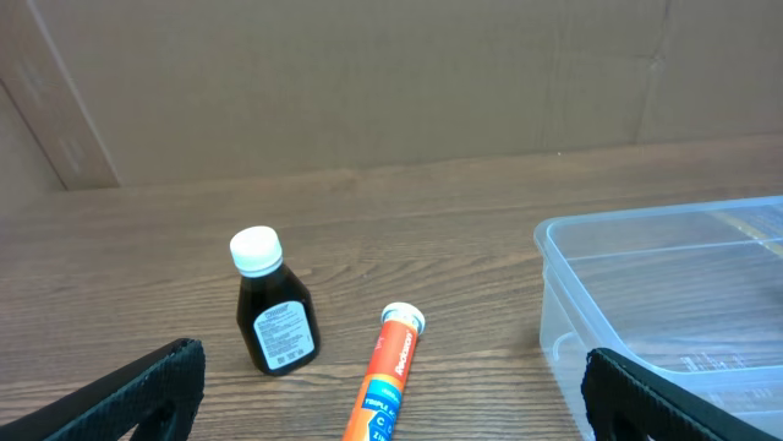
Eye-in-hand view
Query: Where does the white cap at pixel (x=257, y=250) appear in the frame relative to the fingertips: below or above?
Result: In the frame, the white cap at pixel (x=257, y=250) is above the fingertips.
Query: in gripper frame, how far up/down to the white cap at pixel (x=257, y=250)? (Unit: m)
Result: You'd move 0.055m down.
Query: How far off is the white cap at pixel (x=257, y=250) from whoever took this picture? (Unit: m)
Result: Estimated at 0.251m.
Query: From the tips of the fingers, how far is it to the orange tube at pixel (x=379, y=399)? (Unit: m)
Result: I'd put it at 0.163m.
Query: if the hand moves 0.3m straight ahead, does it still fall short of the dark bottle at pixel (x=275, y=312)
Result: No
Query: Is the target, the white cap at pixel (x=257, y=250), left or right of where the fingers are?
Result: Left, judging by the image.
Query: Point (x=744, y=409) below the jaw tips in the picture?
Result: Yes.
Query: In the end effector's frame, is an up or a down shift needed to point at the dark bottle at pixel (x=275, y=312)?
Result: The gripper should go down.
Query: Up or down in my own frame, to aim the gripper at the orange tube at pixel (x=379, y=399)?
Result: Move down.
